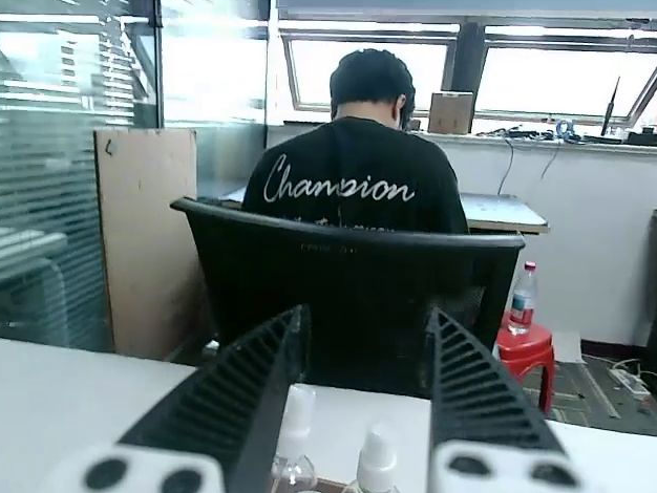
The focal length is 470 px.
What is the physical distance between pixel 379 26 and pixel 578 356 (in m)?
1.604

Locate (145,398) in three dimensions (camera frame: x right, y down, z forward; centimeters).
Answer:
(-18.6, 15.5, 48.9)

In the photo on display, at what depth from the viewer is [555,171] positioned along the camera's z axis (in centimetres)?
189.6

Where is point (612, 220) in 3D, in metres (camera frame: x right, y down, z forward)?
(1.154, -0.105, 1.908)

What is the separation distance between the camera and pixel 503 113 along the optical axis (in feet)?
6.716

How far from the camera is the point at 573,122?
198.4 centimetres

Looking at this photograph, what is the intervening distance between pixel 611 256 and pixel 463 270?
5.478ft

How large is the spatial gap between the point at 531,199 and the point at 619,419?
867 mm

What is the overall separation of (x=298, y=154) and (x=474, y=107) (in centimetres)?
151.8

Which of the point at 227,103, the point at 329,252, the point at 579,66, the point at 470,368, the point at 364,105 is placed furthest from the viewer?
the point at 579,66

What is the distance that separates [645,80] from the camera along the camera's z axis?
1.899m

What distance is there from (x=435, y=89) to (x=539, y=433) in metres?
2.181

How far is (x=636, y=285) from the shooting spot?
76.68 inches

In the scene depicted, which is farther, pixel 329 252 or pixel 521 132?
pixel 521 132

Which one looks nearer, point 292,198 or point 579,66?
point 292,198

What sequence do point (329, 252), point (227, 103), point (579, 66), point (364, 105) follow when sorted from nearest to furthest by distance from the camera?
point (329, 252) → point (364, 105) → point (227, 103) → point (579, 66)

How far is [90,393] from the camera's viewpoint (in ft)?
1.606

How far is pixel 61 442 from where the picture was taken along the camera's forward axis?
42.8 cm

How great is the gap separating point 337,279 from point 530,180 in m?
1.552

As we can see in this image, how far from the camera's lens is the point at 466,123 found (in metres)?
1.951

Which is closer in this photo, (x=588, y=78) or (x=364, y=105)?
(x=364, y=105)

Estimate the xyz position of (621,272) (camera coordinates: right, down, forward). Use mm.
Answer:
(1217, 107, 1946)

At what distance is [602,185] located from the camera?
1881 mm
